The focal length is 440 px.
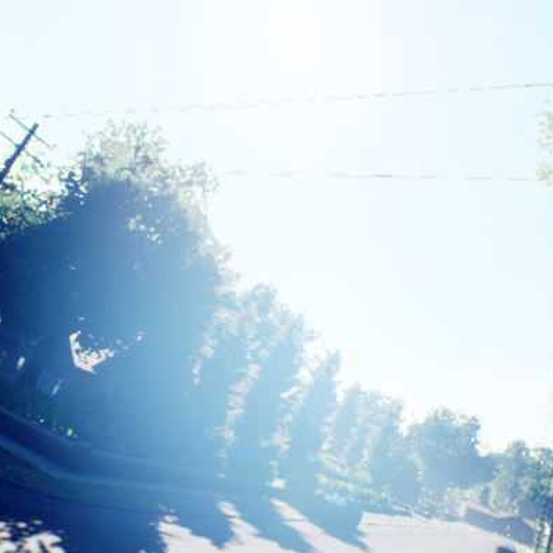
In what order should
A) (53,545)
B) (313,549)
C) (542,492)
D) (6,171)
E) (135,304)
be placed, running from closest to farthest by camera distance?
(53,545)
(313,549)
(6,171)
(135,304)
(542,492)

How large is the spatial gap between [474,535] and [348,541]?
191 feet

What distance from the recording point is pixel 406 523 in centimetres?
4018

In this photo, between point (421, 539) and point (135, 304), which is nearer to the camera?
point (135, 304)

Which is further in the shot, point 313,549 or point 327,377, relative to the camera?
point 327,377

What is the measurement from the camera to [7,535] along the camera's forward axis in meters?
8.43

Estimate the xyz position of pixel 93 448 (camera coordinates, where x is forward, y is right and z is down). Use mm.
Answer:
(15585, -6136, 5947)

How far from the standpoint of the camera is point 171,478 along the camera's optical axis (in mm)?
18658

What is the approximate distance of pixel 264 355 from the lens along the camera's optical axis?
26649 mm

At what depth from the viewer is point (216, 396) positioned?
855 inches

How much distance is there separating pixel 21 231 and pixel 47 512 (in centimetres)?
1293

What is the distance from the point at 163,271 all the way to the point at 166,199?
144 inches

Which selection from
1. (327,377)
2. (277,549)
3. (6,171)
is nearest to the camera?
(277,549)

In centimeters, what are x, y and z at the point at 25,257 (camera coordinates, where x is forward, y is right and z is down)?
(1912, -963, -56)

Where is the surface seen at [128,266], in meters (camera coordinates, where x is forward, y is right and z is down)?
(21.90, -6.67, -0.31)

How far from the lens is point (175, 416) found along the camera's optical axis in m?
19.4

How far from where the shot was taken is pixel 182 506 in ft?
49.6

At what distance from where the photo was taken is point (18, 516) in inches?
378

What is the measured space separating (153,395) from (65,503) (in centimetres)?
750

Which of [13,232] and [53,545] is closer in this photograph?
[53,545]

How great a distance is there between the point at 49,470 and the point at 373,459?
6532cm

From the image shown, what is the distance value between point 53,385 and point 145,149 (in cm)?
1935

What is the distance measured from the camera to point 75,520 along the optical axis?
10.5 meters
